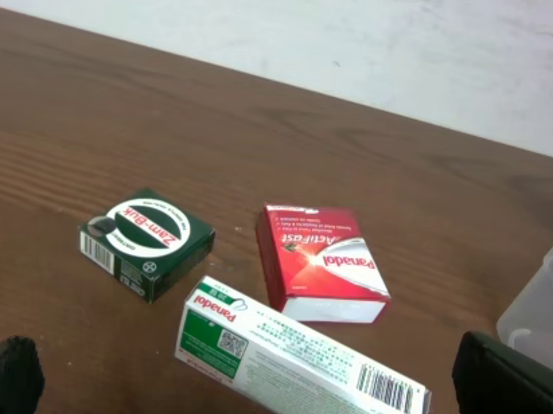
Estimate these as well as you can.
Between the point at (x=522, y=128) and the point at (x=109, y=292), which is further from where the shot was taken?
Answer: the point at (x=522, y=128)
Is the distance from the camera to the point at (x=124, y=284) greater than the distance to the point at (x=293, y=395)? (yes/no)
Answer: yes
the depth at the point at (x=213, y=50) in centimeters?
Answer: 57.4 cm
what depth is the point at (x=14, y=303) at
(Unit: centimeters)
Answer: 24.4 cm
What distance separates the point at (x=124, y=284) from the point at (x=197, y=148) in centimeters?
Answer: 18.0 cm
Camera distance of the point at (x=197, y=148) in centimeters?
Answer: 41.8 cm
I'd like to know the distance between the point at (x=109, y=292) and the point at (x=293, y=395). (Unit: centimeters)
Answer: 13.0 cm
